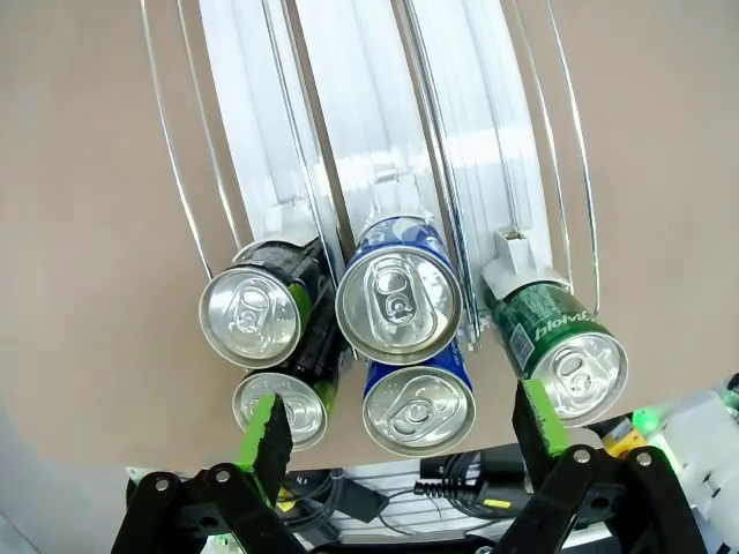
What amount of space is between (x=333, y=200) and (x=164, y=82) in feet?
0.56

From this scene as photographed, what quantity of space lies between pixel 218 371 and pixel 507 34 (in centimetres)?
36.0

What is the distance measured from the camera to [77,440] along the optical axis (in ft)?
1.36

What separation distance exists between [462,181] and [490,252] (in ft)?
0.18

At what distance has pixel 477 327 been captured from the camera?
1.034ft

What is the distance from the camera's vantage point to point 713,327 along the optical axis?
0.30 metres

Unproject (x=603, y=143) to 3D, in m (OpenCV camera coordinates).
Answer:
(0.176, -0.104, 0.268)

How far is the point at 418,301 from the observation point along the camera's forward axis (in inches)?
6.53

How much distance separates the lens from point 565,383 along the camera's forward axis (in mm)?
171

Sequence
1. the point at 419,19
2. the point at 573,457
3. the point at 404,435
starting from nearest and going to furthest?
the point at 573,457 → the point at 404,435 → the point at 419,19

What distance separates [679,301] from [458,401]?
10.59 inches

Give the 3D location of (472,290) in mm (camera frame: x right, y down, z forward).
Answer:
(76, 6, 301)

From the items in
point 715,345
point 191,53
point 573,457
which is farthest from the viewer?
point 715,345

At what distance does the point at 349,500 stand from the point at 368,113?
53.0cm

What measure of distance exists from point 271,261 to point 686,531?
0.649 ft

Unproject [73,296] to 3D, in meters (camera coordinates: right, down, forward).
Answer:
(-0.297, 0.014, 0.346)

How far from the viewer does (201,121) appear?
0.940 feet

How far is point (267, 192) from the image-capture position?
0.29 m

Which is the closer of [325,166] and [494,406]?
[325,166]

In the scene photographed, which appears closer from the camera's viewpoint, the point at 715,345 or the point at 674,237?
the point at 674,237

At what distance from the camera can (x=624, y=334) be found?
314mm

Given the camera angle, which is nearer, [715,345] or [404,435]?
[404,435]

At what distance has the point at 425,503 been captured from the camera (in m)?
0.57
